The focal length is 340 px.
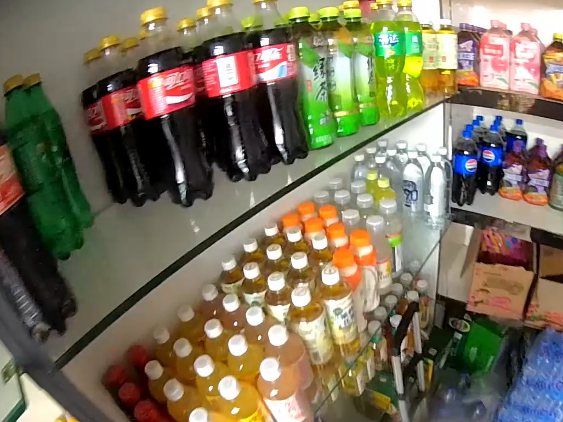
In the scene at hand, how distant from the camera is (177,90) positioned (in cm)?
34.0

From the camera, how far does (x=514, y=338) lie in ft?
4.71

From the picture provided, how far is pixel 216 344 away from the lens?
566 millimetres

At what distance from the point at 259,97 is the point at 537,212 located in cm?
107.5

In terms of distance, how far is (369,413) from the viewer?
126.8 centimetres

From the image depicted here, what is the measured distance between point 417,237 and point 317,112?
0.71 m

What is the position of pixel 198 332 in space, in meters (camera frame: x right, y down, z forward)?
(-0.166, 0.221, 0.594)

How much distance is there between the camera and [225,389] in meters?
0.44

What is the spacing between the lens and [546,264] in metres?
0.95

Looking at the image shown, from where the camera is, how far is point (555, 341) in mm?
844

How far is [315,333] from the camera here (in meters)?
0.54

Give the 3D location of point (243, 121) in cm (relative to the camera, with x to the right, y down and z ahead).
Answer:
(-5.0, -11.1, 40.8)

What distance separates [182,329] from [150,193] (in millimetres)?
289

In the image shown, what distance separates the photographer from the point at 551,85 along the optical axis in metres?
0.66

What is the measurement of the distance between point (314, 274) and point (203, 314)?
241 mm

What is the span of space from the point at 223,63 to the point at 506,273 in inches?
46.50

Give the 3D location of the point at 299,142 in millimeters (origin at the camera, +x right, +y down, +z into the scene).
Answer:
(22, -94, 455)

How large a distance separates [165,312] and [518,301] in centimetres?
120.8
